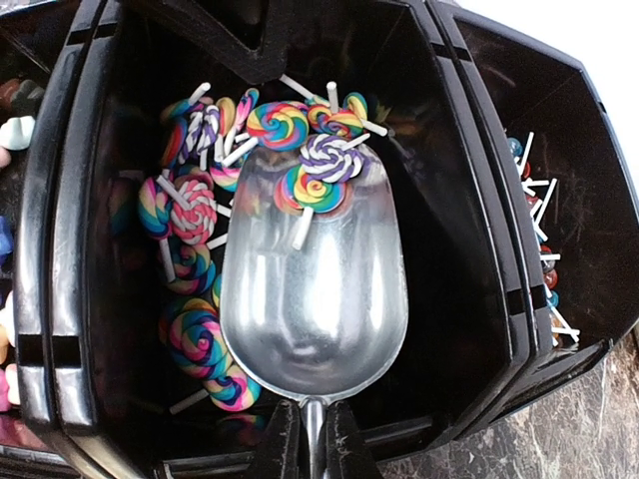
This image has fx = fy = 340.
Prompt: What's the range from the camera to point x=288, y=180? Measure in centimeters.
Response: 13.4 centimeters from the camera.

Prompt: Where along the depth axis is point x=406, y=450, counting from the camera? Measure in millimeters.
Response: I'd say 106 millimeters.

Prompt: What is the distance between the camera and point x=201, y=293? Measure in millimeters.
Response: Looks like 130 millimeters.

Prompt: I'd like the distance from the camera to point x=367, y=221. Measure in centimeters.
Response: The depth is 12.4 centimeters.

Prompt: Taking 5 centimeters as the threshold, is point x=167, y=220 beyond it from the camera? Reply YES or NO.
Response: YES

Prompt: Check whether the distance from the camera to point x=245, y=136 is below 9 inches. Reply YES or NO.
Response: YES

